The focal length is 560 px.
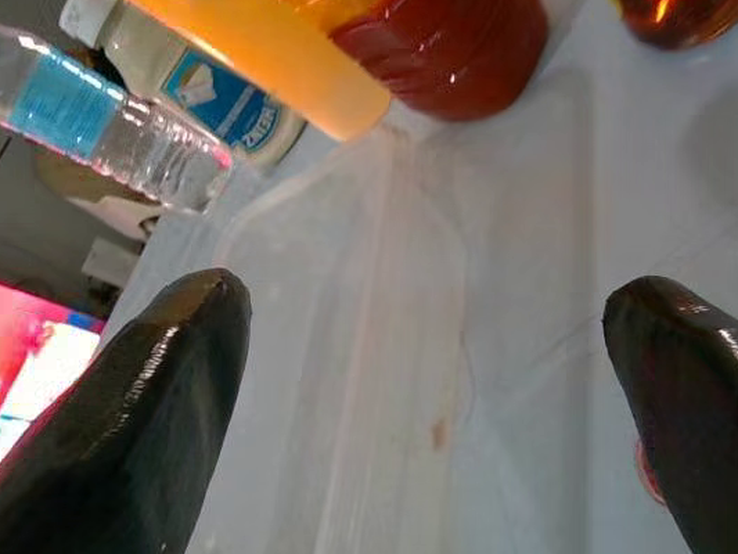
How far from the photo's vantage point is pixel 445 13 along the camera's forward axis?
0.537 feet

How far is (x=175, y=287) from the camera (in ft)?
0.294

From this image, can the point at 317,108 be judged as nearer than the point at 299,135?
Yes

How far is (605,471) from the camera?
12.2 cm

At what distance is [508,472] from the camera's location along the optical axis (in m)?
0.141

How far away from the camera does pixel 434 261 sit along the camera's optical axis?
7.71 inches

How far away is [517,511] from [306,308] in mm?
140

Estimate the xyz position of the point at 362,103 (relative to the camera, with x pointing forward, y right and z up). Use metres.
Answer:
(0.260, -0.003, 0.082)

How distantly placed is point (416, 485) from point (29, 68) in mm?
367

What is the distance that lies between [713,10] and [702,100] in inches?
0.86

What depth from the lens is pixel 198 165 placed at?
1.400ft

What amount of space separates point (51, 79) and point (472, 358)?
353 millimetres

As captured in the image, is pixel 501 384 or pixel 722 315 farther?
pixel 501 384

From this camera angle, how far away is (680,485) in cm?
7.9

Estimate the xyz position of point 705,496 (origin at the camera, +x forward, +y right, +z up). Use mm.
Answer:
(72, 45, -29)

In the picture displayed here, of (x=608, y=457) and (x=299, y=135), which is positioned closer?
(x=608, y=457)

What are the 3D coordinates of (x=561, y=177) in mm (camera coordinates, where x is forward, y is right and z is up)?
(165, 58, 30)

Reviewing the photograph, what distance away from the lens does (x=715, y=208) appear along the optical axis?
0.126 meters

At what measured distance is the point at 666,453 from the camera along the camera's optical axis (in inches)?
3.22

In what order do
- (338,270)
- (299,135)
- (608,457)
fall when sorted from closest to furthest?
1. (608,457)
2. (338,270)
3. (299,135)

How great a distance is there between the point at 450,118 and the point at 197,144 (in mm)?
270

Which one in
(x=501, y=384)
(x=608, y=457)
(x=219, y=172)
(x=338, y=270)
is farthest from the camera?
(x=219, y=172)

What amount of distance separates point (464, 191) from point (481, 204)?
1.2 cm
